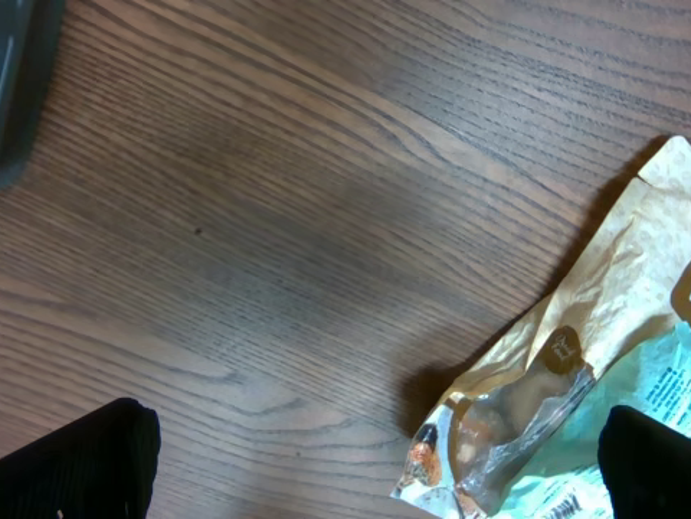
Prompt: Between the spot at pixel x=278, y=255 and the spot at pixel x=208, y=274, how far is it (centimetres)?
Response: Looks like 3.8 cm.

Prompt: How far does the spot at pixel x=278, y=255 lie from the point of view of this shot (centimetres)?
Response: Maybe 24.0 cm.

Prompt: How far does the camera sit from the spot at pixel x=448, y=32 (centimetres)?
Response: 20.7 cm, roughly.

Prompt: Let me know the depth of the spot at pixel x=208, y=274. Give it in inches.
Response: That's 9.6 in.

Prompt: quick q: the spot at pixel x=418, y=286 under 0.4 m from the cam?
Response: Yes.

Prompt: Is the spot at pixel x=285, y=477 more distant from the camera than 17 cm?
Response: Yes.

